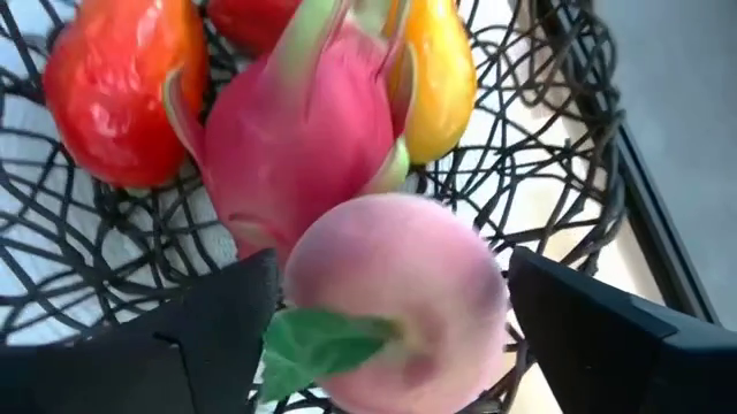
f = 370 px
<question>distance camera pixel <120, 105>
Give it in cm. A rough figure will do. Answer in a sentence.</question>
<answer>That's 16 centimetres.</answer>
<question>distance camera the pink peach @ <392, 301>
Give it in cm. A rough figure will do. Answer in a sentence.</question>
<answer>That's 10 centimetres.</answer>
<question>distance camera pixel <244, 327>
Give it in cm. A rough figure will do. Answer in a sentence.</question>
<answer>That's 8 centimetres.</answer>
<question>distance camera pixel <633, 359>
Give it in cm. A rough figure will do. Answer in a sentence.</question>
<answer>That's 6 centimetres.</answer>
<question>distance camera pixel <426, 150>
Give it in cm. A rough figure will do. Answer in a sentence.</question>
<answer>That's 20 centimetres.</answer>
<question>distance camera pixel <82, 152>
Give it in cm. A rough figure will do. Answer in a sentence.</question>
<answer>That's 16 centimetres.</answer>
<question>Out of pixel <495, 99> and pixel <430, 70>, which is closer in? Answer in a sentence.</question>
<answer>I'd say pixel <430, 70>.</answer>
